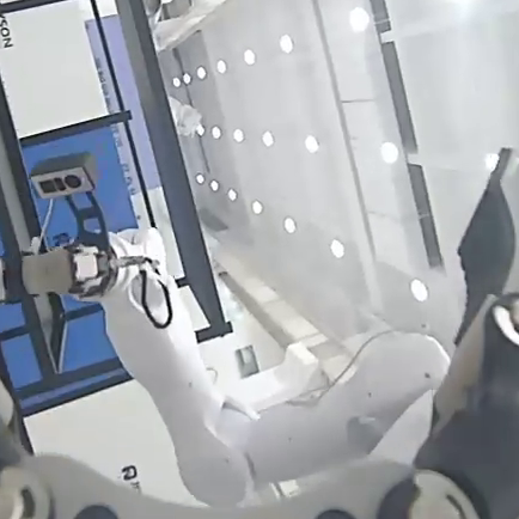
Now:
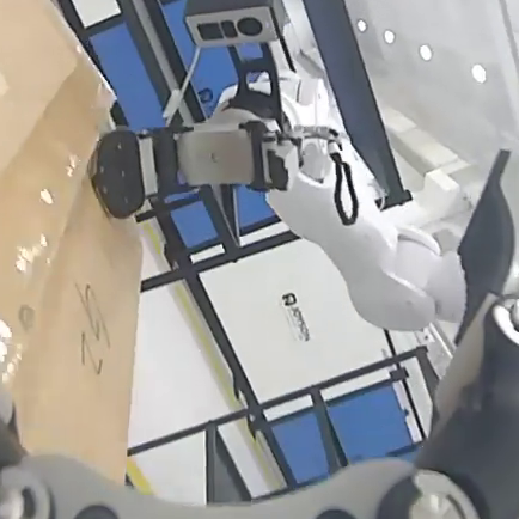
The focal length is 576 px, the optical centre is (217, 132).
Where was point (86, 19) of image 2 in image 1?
out of view
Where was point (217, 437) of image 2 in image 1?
out of view
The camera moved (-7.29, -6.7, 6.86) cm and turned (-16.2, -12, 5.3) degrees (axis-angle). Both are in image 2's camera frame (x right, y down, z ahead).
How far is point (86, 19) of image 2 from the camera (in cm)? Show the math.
Match in image 1: out of view, so can't triangulate
Estimated depth ~ 312.3 cm
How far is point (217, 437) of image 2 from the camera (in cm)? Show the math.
Match in image 1: out of view, so can't triangulate
Estimated depth ~ 167.3 cm
